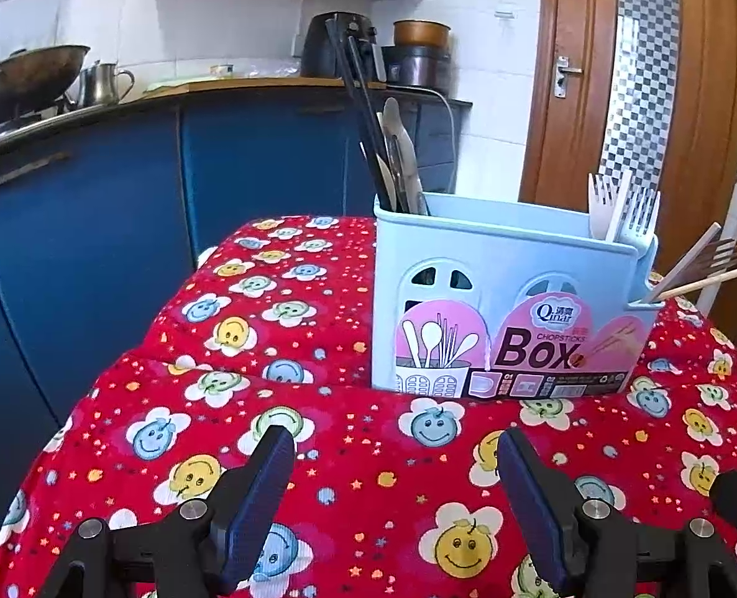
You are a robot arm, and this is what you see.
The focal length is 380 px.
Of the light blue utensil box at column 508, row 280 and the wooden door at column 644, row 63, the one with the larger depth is the wooden door.
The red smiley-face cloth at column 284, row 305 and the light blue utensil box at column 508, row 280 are 18.6 cm apart.
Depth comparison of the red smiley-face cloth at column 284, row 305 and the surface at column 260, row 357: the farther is the red smiley-face cloth at column 284, row 305.
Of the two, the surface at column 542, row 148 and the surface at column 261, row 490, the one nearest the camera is the surface at column 261, row 490.
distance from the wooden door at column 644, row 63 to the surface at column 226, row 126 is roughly 142.7 cm
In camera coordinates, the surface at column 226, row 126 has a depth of 64.5 cm.
